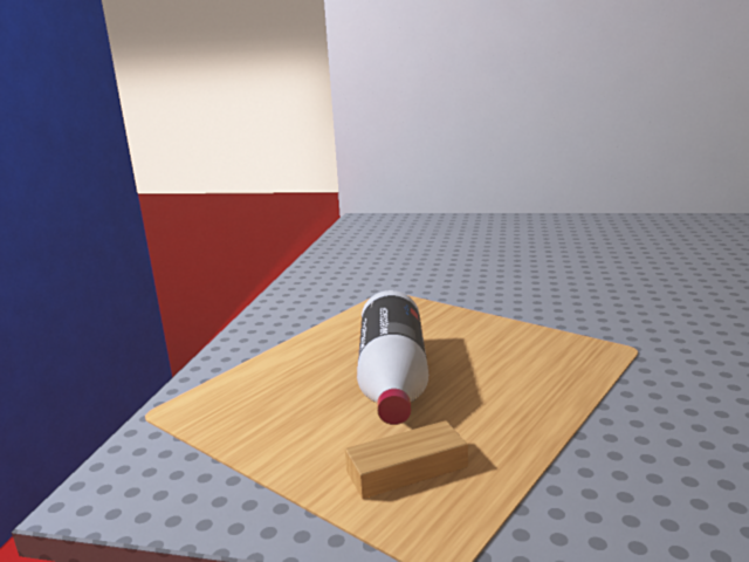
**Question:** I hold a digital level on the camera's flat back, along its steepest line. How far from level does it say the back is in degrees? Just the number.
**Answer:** 70

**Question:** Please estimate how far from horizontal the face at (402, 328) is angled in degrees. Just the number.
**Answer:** 19

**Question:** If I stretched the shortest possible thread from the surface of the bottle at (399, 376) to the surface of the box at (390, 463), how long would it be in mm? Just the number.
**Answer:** 14

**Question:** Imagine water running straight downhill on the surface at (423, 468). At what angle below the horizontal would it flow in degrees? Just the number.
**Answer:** 90

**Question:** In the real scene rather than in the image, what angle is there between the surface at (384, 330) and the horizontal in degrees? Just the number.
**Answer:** 11

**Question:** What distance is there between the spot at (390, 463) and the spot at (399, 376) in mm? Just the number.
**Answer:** 95

